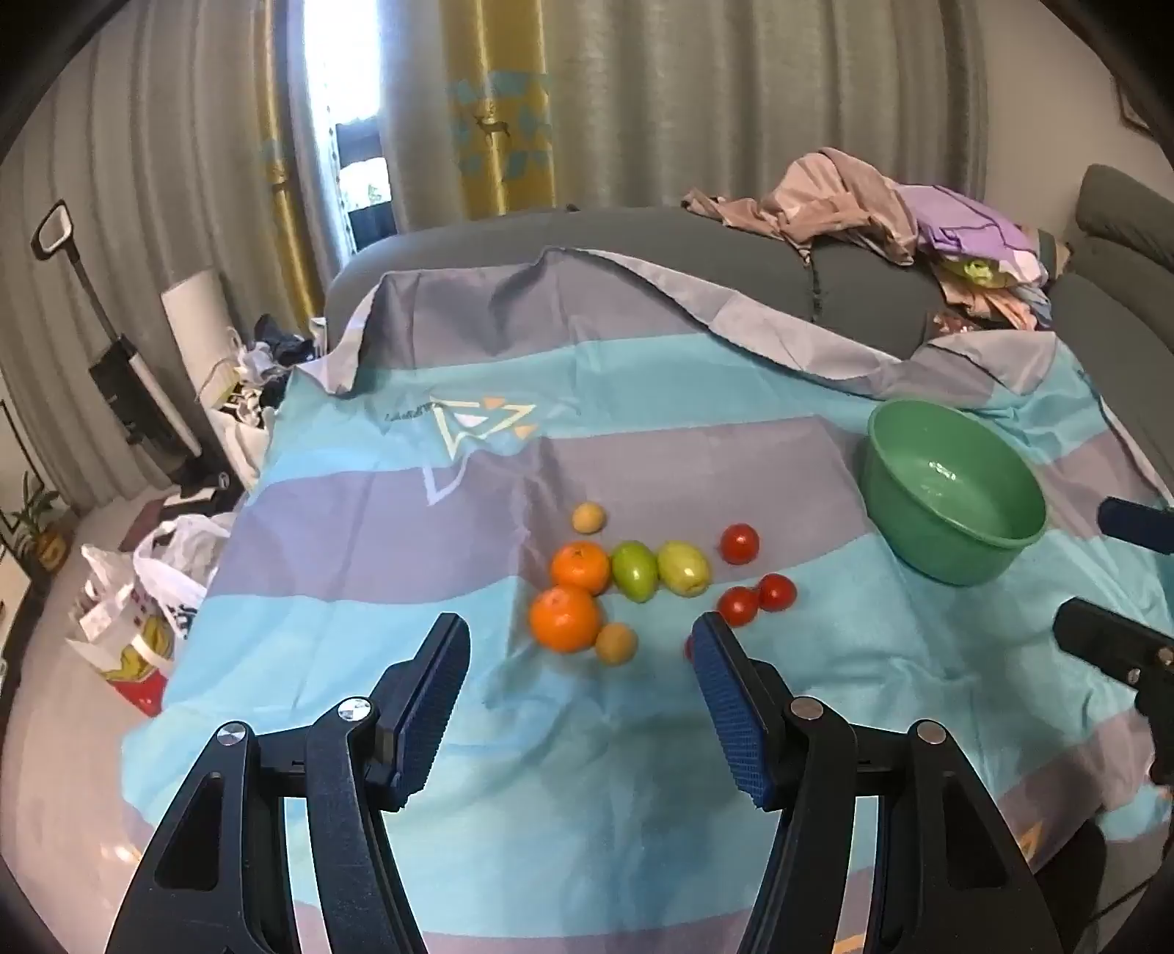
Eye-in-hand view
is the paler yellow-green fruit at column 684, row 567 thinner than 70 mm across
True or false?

true

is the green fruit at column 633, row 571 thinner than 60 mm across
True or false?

true

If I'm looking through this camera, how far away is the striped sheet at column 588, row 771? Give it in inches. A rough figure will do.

roughly 9 in

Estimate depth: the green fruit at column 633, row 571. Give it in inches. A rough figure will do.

roughly 12 in

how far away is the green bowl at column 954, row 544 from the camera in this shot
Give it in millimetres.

roughly 256 mm

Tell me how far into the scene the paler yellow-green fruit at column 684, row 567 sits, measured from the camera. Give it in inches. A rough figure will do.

roughly 12 in

